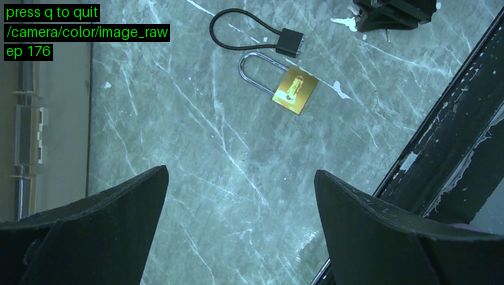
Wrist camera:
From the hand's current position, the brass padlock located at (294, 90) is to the right.
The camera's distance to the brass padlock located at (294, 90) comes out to 362 millimeters.
